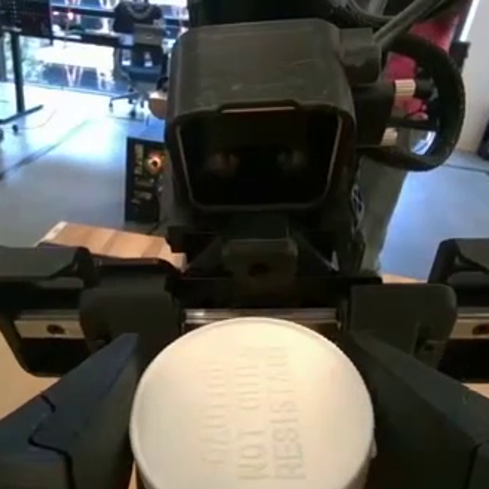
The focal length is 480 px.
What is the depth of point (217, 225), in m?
0.159
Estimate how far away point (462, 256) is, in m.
0.146
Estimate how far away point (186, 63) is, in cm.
13.4
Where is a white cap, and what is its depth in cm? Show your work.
Position in the image: (251, 410)
Endpoints: (131, 426), (372, 426)
Size in the image = 372 - 131 = 241 px
Real size ≈ 4.1 cm
Distance = focal length * real size / size in the image = 480 * 4.1 / 241 = 8.2 cm
